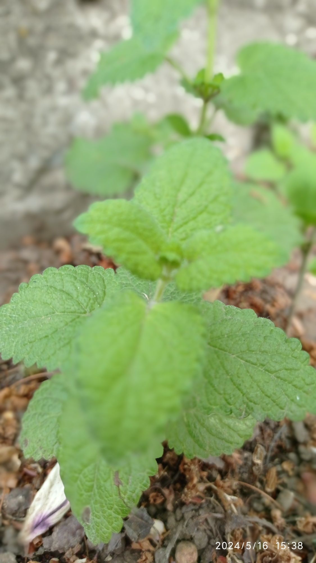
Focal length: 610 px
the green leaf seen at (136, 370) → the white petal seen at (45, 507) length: 0.083 metres
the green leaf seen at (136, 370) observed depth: 0.154 metres
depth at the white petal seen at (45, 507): 0.208 metres
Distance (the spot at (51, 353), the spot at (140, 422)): 0.051 metres
